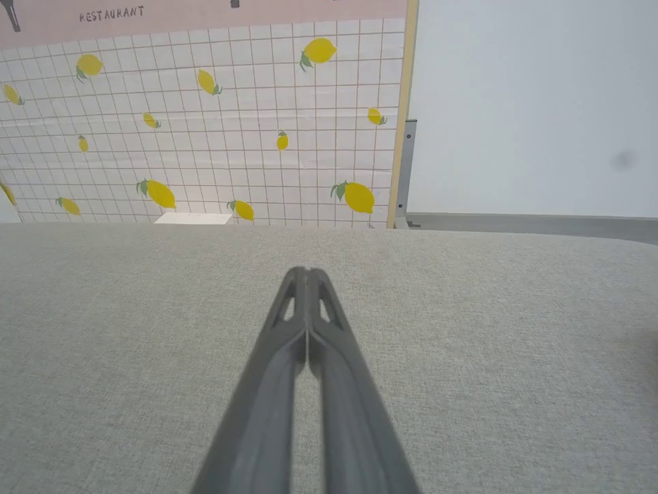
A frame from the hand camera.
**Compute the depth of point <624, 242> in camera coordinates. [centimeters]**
about 43.1 cm

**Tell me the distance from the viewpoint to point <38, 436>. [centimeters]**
about 19.1 cm

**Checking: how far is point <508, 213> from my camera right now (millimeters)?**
about 1111 mm

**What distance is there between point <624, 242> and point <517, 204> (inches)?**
about 27.8 in

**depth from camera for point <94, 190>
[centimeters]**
about 99.8 cm

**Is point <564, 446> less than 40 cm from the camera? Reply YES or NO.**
YES

